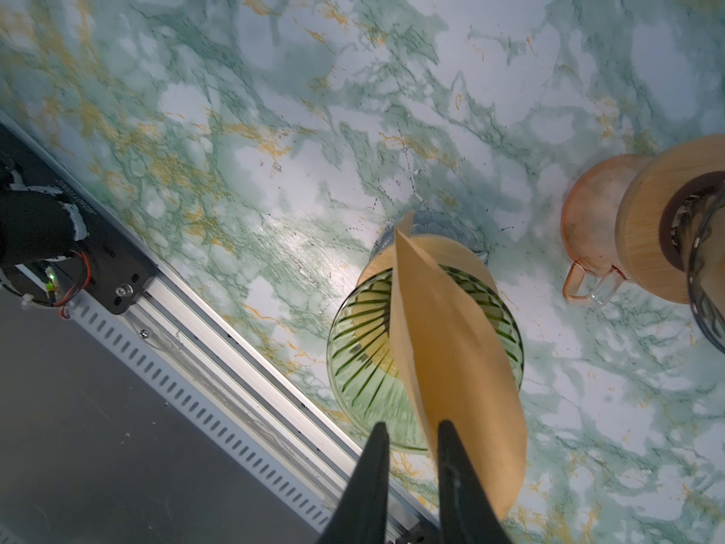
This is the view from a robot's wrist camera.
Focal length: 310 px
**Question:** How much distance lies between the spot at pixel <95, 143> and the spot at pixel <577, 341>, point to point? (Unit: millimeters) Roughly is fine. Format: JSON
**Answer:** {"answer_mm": 521}

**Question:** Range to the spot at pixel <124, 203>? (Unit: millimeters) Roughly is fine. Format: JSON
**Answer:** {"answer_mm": 358}

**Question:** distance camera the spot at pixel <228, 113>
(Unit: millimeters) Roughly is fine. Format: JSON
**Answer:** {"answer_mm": 310}

